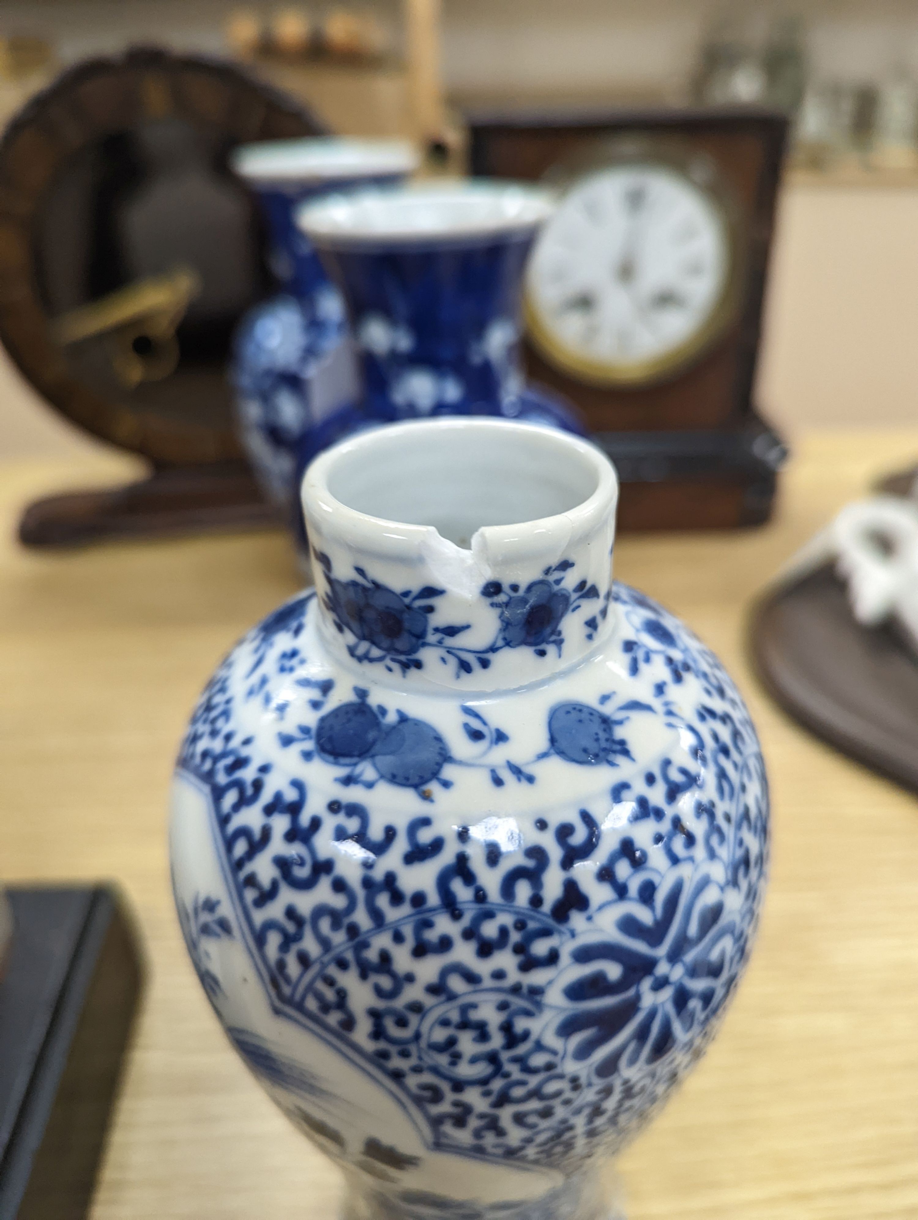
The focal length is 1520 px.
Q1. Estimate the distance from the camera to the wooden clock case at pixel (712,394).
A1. 85.7 cm.

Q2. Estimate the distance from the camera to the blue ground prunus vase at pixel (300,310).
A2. 77.1 cm.

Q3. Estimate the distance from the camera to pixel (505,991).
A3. 45.8 cm.

